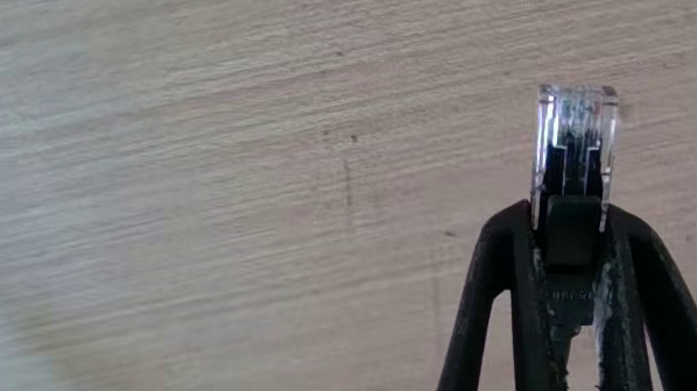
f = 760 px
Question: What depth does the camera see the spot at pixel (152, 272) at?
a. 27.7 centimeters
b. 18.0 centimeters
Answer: a

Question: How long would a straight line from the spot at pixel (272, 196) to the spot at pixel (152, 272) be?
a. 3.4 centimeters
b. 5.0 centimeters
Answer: b

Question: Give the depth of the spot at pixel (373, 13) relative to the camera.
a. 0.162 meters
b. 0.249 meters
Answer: b

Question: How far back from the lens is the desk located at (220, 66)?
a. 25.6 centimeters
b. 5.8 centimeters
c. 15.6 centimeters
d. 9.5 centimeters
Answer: a

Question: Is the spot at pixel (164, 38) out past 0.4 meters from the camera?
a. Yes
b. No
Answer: b

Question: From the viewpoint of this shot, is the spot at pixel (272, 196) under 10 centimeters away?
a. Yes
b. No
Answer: b

